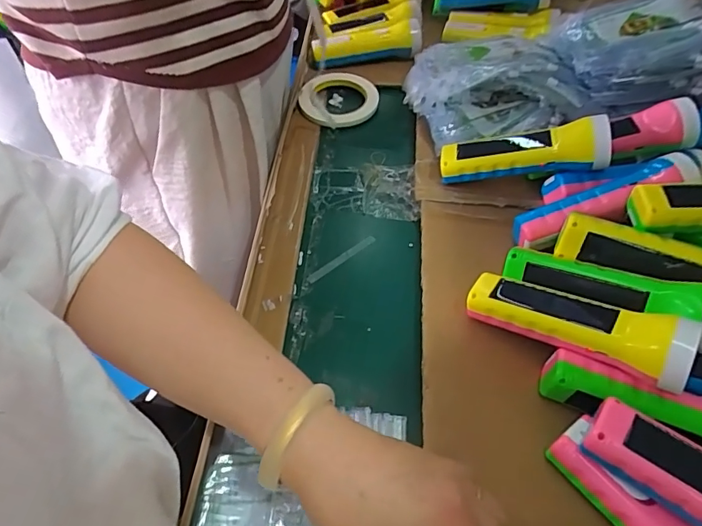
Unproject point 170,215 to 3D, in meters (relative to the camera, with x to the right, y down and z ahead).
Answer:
(-0.197, -0.052, 0.498)

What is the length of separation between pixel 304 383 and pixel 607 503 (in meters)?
0.223

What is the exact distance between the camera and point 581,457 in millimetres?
336

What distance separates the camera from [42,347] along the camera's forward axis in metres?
0.230

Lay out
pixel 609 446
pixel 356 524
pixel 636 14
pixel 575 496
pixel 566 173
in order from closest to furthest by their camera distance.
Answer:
pixel 356 524
pixel 609 446
pixel 575 496
pixel 566 173
pixel 636 14

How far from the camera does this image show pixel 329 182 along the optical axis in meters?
0.564

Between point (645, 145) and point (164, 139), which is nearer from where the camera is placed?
point (164, 139)

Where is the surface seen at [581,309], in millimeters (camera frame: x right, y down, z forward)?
(180, 37, 377)

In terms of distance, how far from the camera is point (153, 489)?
0.961 ft

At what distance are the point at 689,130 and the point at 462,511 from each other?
43.8cm

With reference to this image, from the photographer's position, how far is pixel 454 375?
38.7 centimetres

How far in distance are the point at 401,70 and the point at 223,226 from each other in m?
0.332

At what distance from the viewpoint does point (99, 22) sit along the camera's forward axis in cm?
36.1

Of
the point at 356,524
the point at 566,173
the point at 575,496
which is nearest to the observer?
the point at 356,524

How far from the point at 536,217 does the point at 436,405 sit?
0.682 ft

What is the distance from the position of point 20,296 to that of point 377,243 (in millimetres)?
340

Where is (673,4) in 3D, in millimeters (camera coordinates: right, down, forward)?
(381, -307, 575)

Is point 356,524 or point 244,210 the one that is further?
point 244,210

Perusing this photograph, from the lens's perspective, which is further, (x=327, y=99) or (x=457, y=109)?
(x=327, y=99)

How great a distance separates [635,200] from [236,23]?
39.4cm

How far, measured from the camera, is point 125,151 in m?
0.451

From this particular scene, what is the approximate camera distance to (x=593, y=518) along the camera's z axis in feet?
1.113

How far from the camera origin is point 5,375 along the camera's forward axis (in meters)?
0.192
